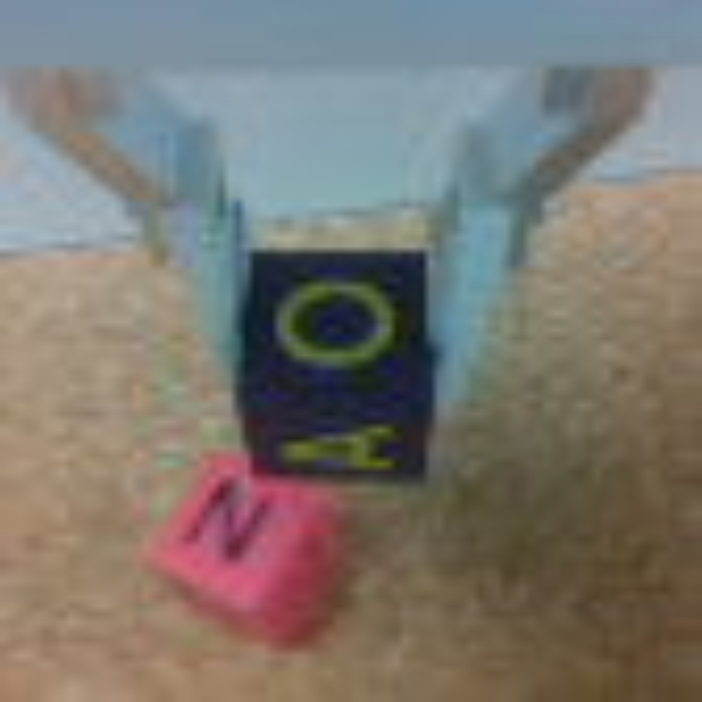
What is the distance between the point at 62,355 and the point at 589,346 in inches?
6.81

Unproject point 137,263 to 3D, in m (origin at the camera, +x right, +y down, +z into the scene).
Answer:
(-0.080, -0.032, 0.318)

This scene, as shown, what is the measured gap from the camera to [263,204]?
32.8 cm

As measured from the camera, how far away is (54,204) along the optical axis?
1.040 feet

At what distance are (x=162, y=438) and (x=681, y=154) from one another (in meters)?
0.21

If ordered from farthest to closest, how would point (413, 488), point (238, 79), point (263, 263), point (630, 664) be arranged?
point (238, 79), point (413, 488), point (630, 664), point (263, 263)

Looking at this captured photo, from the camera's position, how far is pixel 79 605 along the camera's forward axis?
244 mm

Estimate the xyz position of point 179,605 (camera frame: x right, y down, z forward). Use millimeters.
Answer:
(-49, 70, 242)

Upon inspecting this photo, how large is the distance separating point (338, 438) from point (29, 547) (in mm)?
128

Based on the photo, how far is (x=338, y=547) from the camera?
24.9cm

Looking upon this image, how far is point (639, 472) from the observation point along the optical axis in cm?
25.4

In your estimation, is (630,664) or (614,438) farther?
(614,438)

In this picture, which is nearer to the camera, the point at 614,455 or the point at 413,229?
the point at 614,455

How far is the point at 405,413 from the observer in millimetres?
163

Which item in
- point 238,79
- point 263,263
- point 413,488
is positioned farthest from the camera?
point 238,79

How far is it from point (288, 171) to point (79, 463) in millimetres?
127

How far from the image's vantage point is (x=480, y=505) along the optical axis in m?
0.25

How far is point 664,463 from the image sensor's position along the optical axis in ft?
0.84

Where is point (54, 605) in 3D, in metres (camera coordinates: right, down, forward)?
(-0.084, 0.070, 0.245)

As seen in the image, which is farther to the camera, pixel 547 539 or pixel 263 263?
pixel 547 539

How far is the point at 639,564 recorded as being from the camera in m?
0.24

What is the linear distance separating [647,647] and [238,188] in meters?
0.20

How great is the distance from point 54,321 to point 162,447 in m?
0.07
